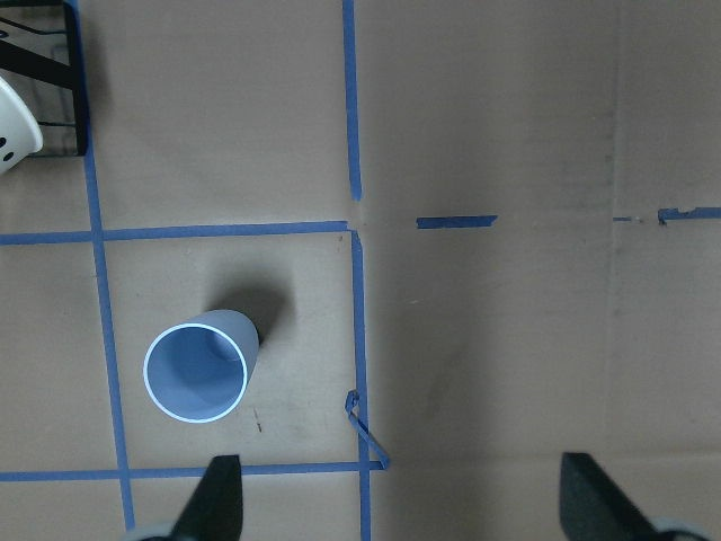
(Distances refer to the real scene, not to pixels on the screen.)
Next, the distance between the point at (60,142) and the point at (152,222). Use a full sentence. Answer: The vector from the point at (60,142) to the point at (152,222) has a length of 103mm.
Next, the distance between the point at (670,286) and the point at (238,256). Use a full sentence. Answer: The vector from the point at (670,286) to the point at (238,256) has a length of 407mm.
Next, the distance between the point at (101,126) and the point at (303,434). Use a full sentence. Answer: The vector from the point at (101,126) to the point at (303,434) has a length of 342mm.
